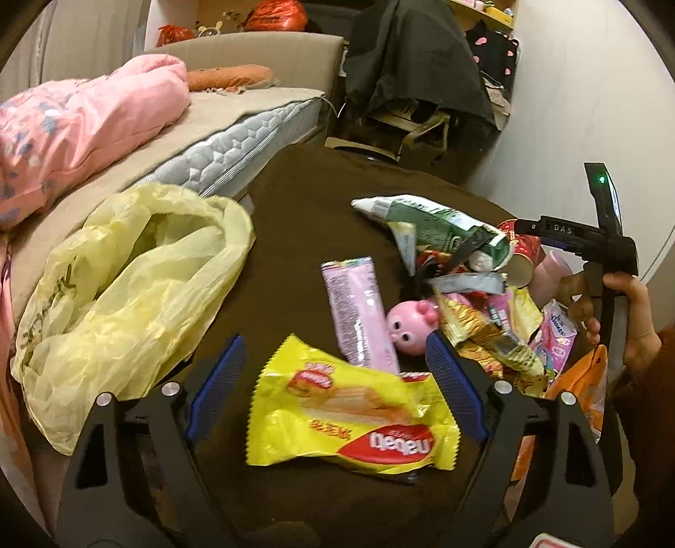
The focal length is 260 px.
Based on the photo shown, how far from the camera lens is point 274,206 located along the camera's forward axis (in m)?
0.26

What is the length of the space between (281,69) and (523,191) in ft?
4.22

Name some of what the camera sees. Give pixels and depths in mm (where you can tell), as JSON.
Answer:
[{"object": "pink quilt", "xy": [85, 122]}, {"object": "orange cushion", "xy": [230, 78], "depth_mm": 816}]

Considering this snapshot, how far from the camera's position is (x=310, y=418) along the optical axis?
4.48 inches

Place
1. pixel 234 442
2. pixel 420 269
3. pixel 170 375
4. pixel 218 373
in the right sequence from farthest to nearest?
pixel 420 269 → pixel 170 375 → pixel 234 442 → pixel 218 373

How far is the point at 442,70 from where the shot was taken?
705 millimetres

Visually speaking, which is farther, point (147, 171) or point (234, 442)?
point (147, 171)

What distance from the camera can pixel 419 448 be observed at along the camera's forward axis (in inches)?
4.44

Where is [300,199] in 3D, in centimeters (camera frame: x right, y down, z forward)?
(-3.8, -7.7, 27.4)

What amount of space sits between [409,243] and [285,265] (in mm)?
103

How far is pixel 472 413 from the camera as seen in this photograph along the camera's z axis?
66mm

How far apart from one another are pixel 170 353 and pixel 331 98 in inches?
53.15

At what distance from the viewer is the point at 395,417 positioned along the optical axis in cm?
12.2

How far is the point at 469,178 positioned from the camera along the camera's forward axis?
4.641ft

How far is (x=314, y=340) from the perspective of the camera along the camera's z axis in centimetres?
16.3

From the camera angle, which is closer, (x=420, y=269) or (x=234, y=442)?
(x=234, y=442)

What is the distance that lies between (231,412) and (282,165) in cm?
29.9

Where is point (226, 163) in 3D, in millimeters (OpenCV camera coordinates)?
(-208, -204, 439)
